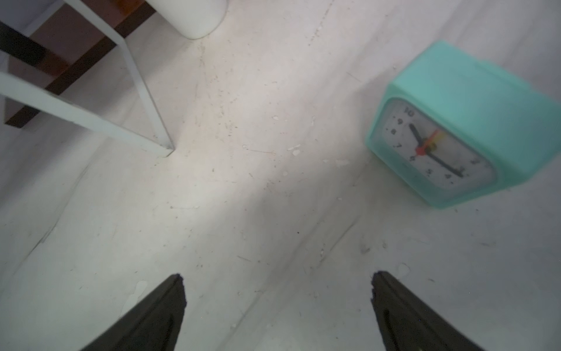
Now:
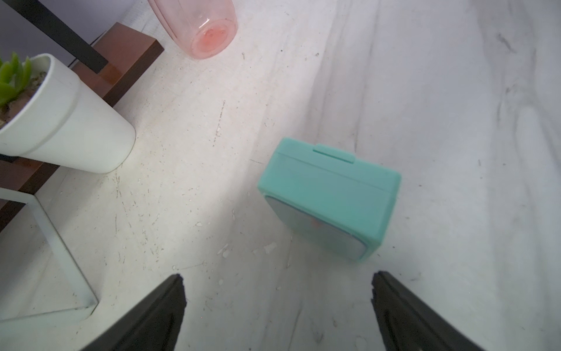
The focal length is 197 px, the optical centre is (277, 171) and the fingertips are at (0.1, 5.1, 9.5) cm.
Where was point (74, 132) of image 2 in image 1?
out of view
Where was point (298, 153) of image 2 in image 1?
[455, 61]
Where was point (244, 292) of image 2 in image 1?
[305, 190]
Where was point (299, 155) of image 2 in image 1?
[457, 63]
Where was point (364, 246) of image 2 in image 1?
[492, 180]
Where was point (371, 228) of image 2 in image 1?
[523, 161]
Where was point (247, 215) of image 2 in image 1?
[327, 126]
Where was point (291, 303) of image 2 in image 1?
[347, 215]
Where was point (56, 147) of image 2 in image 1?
out of view
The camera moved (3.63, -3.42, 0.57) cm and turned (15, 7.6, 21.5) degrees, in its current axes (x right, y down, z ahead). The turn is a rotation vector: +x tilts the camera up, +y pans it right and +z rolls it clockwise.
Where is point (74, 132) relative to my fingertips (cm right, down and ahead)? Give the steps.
Same point in image 1: out of view, so can't triangulate
Estimated depth ≈ 18.0 cm
Right of the camera ≈ -18.7 cm
Down from the camera ≈ -3.3 cm
From the fingertips = (right, down, depth) - fingertips = (-18.7, -3.3, 18.0) - (0.1, 5.1, 9.5) = (-18.8, -8.4, 8.5) cm
If I closed now, would that point be between the fingertips? no
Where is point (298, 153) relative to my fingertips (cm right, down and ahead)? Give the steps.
Same point in image 1: (455, 61)
Lens distortion: small
With the camera's turn undone = (455, 61) rotated by (-15, -7.6, -21.5) degrees = (363, 86)
Shift in y = 86 - 153 = -67 px
Pixels from centre = 86 - 171 = -85 px
Depth = (focal length × move down - pixels from centre × move ahead) / shift = (197 × (-3.42) - (-85) × 0.57) / (-67) = (-673.74 - (-48.45)) / (-67) = -625.29 / (-67) = 9.3 cm
Right of the camera = (x - centre x) × depth / focal length = (298 - 277) × 9.3 / 197 = 1.0 cm
Down from the camera = (y - centre y) × depth / focal length = (153 - 171) × 9.3 / 197 = -0.8 cm
From the fingertips = (right, down, depth) - fingertips = (1.0, -0.8, 9.3) - (0.1, 5.1, 9.5) = (0.9, -5.9, -0.2) cm
If I closed now, would that point be between the fingertips? no
